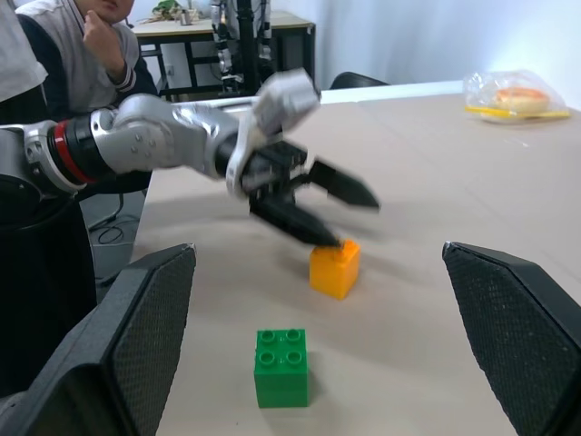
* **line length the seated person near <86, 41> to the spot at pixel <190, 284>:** 42 in.
